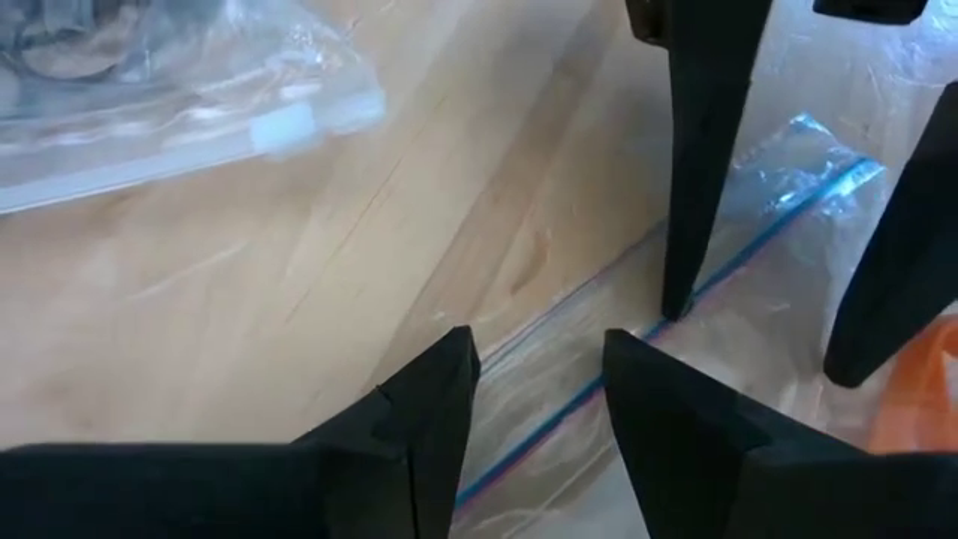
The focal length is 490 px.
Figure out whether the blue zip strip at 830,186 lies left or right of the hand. right
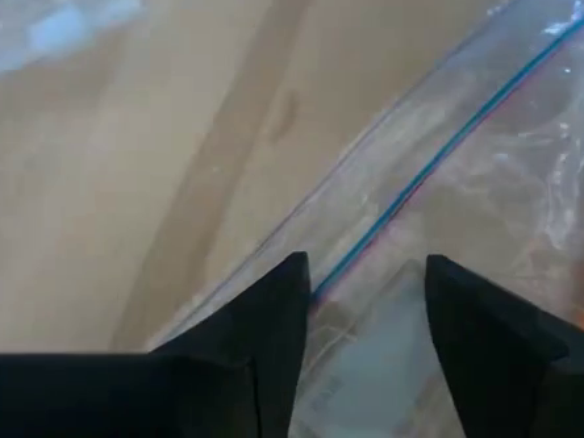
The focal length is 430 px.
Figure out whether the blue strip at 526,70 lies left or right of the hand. right
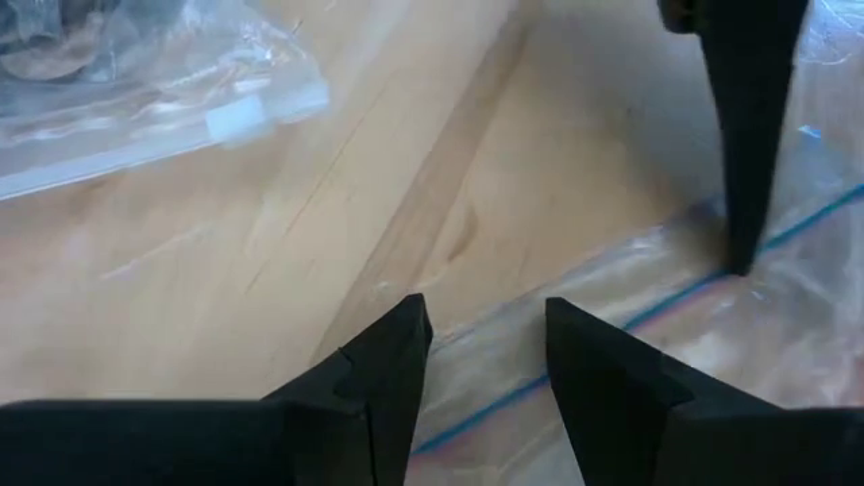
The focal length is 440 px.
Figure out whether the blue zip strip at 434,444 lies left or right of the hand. left
